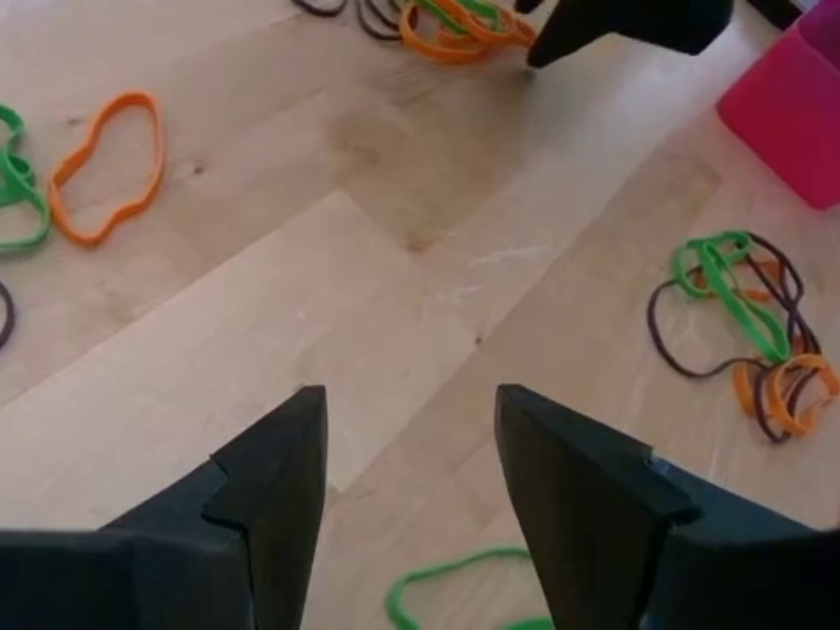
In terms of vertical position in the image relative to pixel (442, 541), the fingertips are further up.
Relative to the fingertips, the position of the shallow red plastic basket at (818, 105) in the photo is higher.
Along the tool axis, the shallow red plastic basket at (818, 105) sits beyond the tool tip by 30.3 cm.
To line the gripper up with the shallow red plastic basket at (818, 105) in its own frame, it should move 29.3 cm to the right and 6.3 cm up.
